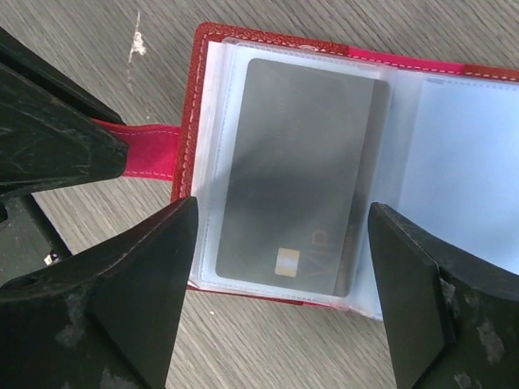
Q: What width must the gripper clear to close on the greyish credit card?
[A] 0.124 metres
[B] 0.034 metres
[C] 0.080 metres
[D] 0.052 metres
A: [D]
Q: Estimate the distance between the camera and the small red folding card holder.
[A] 0.363 metres
[B] 0.234 metres
[C] 0.151 metres
[D] 0.563 metres
A: [C]
Q: For the log: distance between the red strap near (152, 139) and the small red folding card holder near (330, 126)?
[A] 0.064 metres
[B] 0.095 metres
A: [A]
Q: Let me know the depth of the greyish credit card.
[A] 0.150 metres
[B] 0.213 metres
A: [A]
Q: real length of the greyish credit card?
[A] 0.085 metres
[B] 0.124 metres
A: [A]
